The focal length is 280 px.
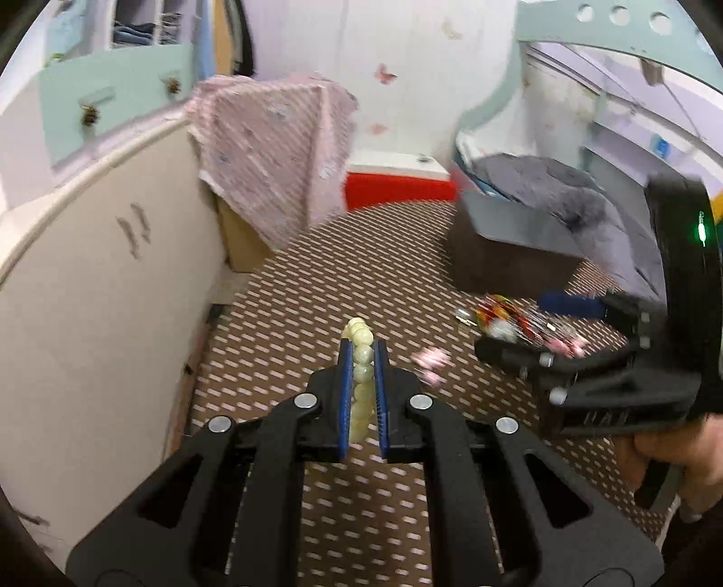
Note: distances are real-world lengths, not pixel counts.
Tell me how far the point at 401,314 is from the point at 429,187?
1320 millimetres

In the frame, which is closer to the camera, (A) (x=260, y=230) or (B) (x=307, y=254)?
(B) (x=307, y=254)

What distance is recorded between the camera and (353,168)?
1365mm

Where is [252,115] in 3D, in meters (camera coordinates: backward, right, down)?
(-0.768, -0.372, -0.552)

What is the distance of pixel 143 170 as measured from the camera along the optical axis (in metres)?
0.509

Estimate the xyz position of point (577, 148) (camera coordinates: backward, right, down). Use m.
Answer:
(-1.494, 1.651, -1.007)

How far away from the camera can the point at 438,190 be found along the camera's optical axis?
4.661 feet

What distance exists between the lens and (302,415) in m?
0.070

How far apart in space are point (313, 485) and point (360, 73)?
1.690 m

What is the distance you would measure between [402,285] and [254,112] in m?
0.852

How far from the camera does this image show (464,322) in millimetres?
237

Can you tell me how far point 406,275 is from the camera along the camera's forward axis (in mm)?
276

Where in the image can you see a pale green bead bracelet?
[359,327]

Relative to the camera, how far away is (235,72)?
0.940 meters

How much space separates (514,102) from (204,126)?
1735 millimetres

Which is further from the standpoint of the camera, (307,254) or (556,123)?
(556,123)

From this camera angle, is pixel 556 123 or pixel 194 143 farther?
pixel 556 123

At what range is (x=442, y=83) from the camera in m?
1.292
